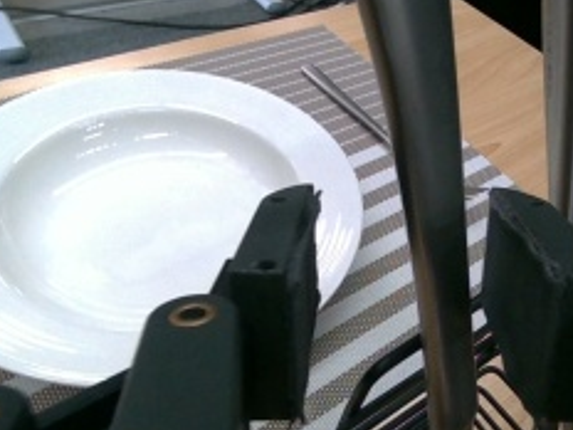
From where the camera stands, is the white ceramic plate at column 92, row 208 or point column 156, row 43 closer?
white ceramic plate at column 92, row 208

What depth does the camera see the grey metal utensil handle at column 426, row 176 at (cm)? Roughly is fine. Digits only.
7

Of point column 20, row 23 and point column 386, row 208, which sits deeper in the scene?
point column 20, row 23

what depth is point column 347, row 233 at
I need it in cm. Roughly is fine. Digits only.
27

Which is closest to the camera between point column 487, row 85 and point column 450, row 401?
point column 450, row 401

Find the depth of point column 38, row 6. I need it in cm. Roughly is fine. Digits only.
172

